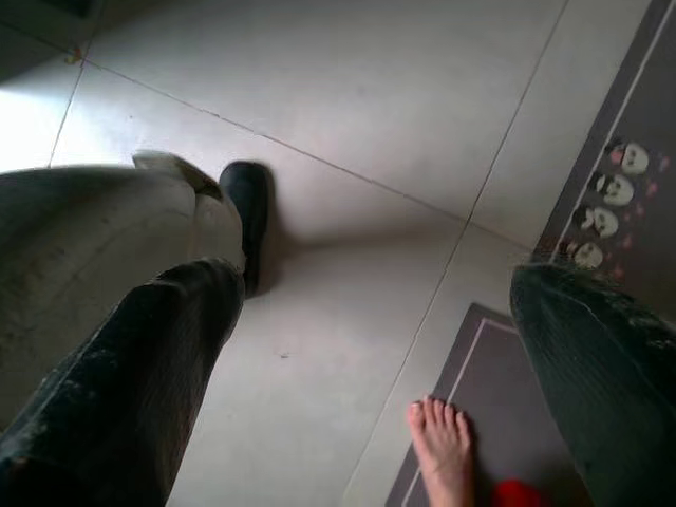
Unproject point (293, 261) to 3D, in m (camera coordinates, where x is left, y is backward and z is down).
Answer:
(0.062, -0.620, 0.016)

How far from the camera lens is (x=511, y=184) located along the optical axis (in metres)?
0.61

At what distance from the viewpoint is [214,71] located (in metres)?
0.58

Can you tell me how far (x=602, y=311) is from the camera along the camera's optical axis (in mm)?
69

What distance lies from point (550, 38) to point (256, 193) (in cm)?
45.8

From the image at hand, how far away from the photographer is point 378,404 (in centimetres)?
67.1

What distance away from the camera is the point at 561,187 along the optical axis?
614 mm

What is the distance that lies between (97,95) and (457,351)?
617mm

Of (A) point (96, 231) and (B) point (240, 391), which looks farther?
(B) point (240, 391)

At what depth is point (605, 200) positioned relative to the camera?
1.914 feet

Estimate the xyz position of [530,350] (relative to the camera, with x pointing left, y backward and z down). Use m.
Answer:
(-0.043, -0.093, 0.022)

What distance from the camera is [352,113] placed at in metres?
0.59

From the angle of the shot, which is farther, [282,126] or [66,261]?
[282,126]

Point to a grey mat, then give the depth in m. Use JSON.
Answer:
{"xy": [592, 264], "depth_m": 0.593}

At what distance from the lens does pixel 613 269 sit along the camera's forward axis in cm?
59.5

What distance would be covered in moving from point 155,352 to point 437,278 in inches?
23.52

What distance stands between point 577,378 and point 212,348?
71 mm
